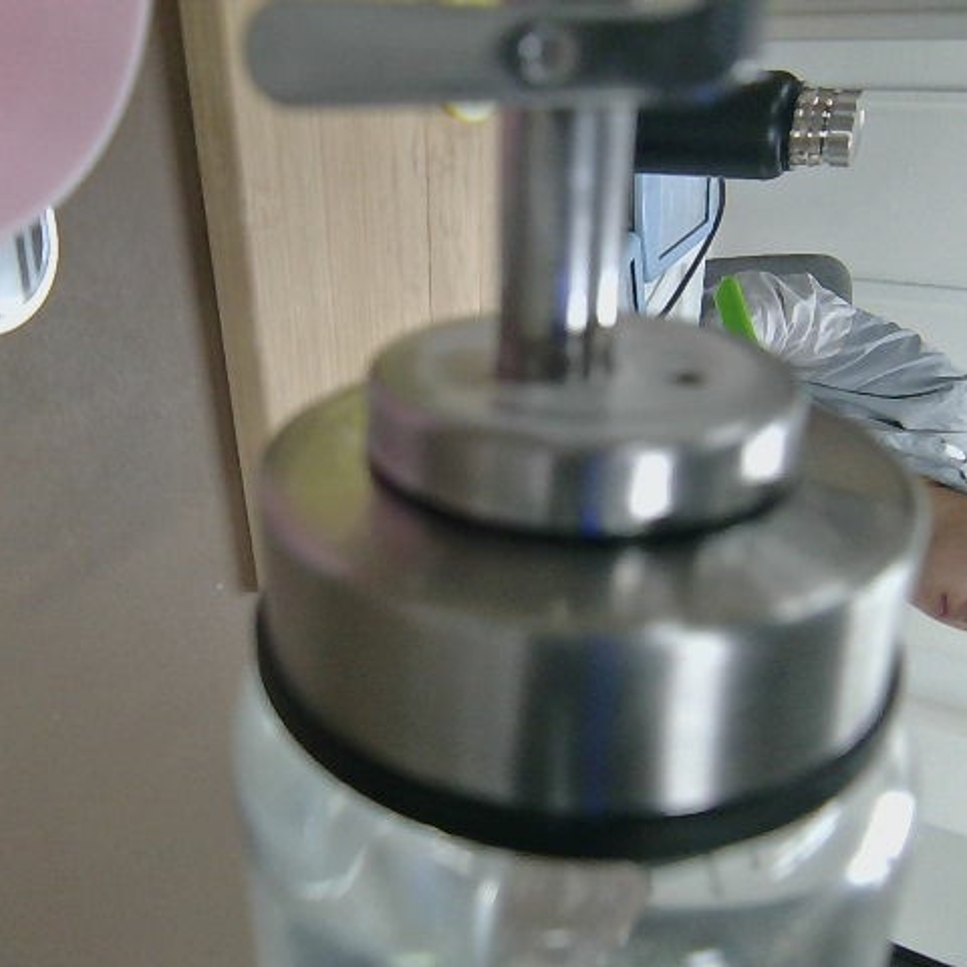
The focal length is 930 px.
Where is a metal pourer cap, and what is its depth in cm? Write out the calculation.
Position in the image: (826, 115)
Endpoints: (826, 89), (826, 164)
Size in pixels = 164 − 89 = 75 px
True size ≈ 4.7 cm
Distance = focal length × true size ÷ size in pixels = 930 × 4.7 ÷ 75 = 58.3 cm
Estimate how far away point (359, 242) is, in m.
0.342
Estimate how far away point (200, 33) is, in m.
0.268
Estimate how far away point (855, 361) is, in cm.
129.3
